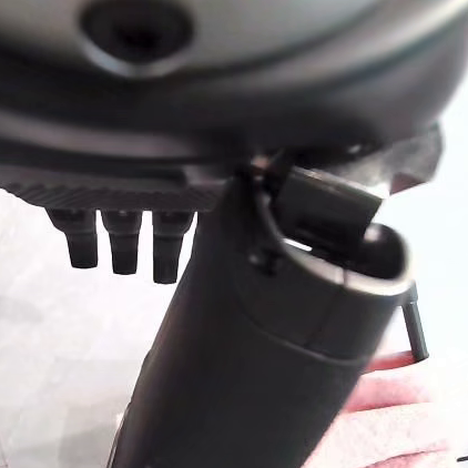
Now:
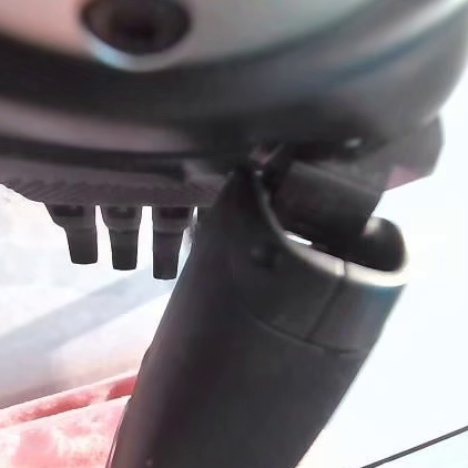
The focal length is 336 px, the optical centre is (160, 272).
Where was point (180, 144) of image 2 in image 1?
on the gripper
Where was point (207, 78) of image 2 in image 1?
on the gripper
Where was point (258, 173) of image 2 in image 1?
on the gripper
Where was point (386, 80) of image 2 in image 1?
on the gripper
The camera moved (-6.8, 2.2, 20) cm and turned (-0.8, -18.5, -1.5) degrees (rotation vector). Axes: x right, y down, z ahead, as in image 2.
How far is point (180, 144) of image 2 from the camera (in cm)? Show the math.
Same point in image 1: it moves with the camera, so can't triangulate
Estimated depth: about 5.4 cm
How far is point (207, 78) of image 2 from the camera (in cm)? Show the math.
Same point in image 1: it moves with the camera, so can't triangulate
Estimated depth: about 4.7 cm
